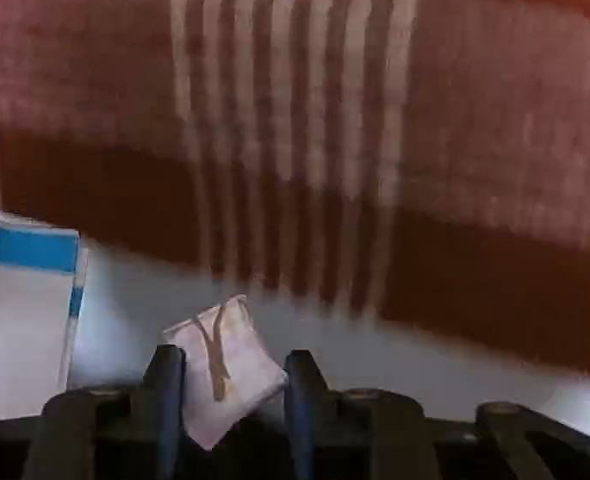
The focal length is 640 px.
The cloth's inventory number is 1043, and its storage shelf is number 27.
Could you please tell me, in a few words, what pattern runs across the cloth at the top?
Pale parallel stripes
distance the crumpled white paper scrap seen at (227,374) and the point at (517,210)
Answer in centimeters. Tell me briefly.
About 12.3cm, straight-line.
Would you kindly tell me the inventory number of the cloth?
Number 1043
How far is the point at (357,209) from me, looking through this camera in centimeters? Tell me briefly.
Looks like 23.7cm.
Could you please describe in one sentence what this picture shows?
A dark gripper is at the bottom of the view with a small pale, crumpled piece of material between its fingers, in front of a light surface and a reddish-brown striped cloth, with a white and blue item at the left.
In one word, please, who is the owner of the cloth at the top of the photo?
Unknown; the photo can't tell me that.
